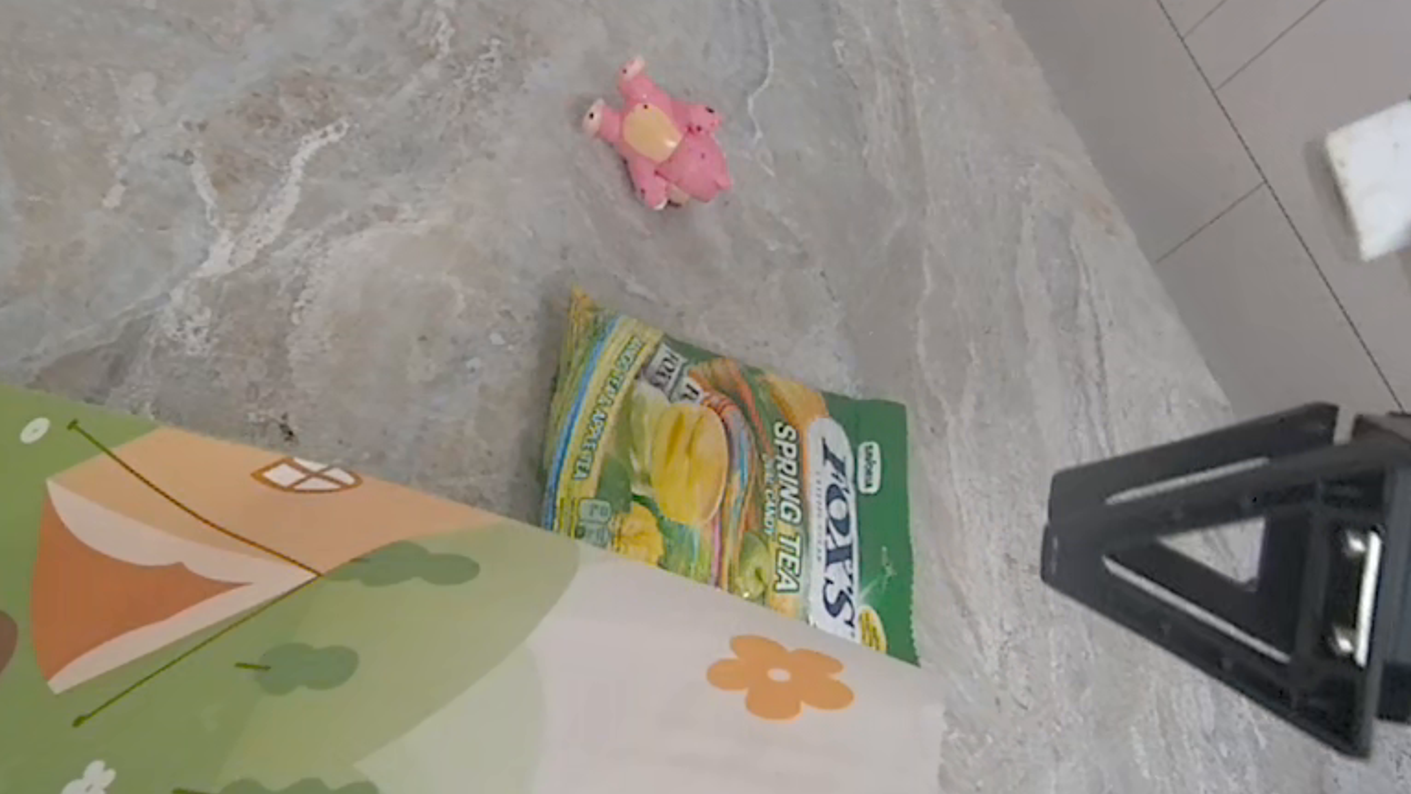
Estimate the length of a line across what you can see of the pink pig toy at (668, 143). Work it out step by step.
Real span ~ 6.4 cm
Edges: (619, 86), (715, 196)
Span in pixels = sqrt((715 - 619)**2 + (196 - 86)**2) = 146 px
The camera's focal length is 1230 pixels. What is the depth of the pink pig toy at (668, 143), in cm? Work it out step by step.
Depth = focal length * real span / span in pixels = 1230 * 6.4 / 146 = 53.9 cm
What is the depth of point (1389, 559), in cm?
28.9
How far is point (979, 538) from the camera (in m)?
0.555
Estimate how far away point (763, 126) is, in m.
0.599
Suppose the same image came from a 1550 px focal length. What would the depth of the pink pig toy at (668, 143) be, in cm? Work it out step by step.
Depth = focal length * real span / span in pixels = 1550 * 6.4 / 146 = 67.9 cm
